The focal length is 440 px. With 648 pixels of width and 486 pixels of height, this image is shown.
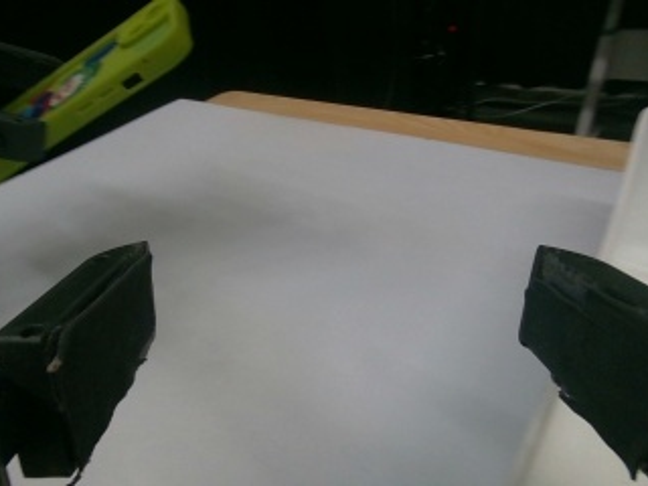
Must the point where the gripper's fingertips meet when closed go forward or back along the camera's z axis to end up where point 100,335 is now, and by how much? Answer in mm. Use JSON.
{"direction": "back", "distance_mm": 44}

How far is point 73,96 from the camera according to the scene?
0.740 feet

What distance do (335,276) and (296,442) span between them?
11.8 cm

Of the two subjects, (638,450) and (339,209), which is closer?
(638,450)

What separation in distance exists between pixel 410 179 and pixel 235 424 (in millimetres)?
255

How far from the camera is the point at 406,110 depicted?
170.5 cm

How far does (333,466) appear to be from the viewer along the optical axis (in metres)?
0.200

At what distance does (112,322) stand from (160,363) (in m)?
0.202

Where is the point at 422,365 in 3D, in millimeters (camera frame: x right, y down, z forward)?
(52, 65, 238)

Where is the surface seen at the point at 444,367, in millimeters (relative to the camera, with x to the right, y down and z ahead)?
(63, 66, 236)

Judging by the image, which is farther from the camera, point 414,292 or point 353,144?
point 353,144

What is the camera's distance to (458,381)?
22.8cm

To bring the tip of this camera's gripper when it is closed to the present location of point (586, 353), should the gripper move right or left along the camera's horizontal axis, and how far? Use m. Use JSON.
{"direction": "right", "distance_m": 0.045}

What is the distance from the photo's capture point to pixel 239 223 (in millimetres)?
364

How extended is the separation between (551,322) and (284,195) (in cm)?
32.2

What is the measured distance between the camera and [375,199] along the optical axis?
1.219 feet

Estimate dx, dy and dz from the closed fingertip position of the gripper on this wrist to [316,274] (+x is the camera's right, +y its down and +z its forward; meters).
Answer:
(-0.006, 0.015, 0.191)

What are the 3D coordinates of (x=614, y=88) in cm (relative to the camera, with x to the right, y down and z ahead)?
(115.3, -61.8, 182.6)

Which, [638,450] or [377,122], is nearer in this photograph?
[638,450]

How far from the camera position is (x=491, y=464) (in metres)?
0.195

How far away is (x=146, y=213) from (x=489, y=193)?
0.972 feet

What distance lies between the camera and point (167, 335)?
273 millimetres

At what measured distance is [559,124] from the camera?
1790 mm

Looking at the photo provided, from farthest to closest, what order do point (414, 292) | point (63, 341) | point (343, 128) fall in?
point (343, 128), point (414, 292), point (63, 341)

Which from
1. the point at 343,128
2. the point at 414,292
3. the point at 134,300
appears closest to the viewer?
the point at 134,300

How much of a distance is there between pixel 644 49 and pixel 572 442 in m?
1.605

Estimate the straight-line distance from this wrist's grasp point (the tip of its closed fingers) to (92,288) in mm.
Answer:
58
